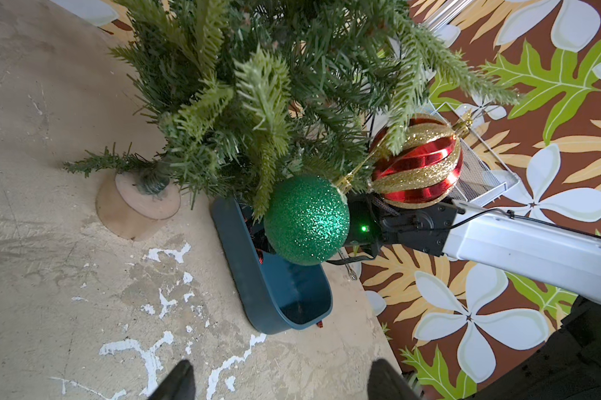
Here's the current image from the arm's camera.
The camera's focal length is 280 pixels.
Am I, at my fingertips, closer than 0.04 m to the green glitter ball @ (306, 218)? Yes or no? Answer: No.
